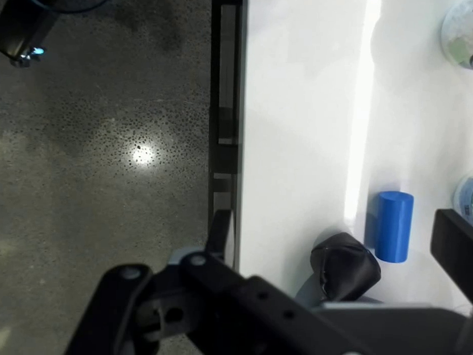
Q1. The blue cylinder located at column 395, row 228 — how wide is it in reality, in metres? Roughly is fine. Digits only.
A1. 0.03

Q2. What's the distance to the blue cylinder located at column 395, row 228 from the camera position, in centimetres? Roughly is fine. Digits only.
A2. 35

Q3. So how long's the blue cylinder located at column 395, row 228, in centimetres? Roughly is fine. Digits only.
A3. 7

